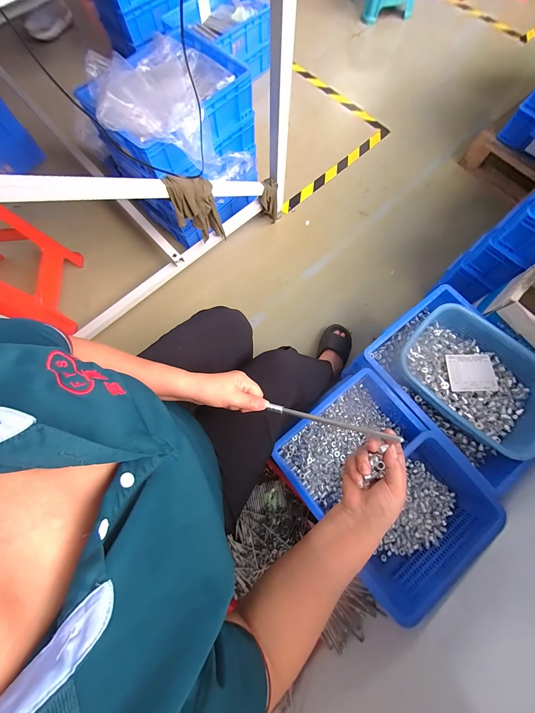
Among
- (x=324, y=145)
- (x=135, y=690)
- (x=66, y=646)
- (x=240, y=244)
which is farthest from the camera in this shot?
(x=324, y=145)

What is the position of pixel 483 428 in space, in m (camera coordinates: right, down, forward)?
(0.507, 0.170, 0.598)

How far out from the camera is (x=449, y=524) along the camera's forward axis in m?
0.565

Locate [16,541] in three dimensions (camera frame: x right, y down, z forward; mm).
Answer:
(-135, 100, 137)

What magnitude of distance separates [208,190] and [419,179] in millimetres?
968

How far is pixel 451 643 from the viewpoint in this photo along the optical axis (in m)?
0.447

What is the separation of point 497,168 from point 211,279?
133.7 cm

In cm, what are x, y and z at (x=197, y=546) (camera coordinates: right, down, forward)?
(-6.1, 16.4, 22.0)

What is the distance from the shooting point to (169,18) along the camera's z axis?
115.6cm

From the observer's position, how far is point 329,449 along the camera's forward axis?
2.100 ft

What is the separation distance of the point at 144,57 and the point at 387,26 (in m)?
1.445

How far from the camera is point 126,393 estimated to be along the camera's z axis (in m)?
0.256

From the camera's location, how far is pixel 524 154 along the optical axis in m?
1.030

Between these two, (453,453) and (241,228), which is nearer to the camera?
(453,453)

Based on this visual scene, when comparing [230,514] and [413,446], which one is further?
[413,446]

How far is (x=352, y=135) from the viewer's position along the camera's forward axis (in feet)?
3.868

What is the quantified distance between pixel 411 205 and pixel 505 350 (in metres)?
0.794

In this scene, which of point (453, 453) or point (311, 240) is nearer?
point (453, 453)

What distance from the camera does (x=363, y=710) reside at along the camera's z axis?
1.448ft

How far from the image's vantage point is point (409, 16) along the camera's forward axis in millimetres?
1383

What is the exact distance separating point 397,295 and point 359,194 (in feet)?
1.647

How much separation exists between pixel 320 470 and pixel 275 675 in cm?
35.9

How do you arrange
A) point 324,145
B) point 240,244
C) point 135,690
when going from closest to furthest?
point 135,690 < point 240,244 < point 324,145
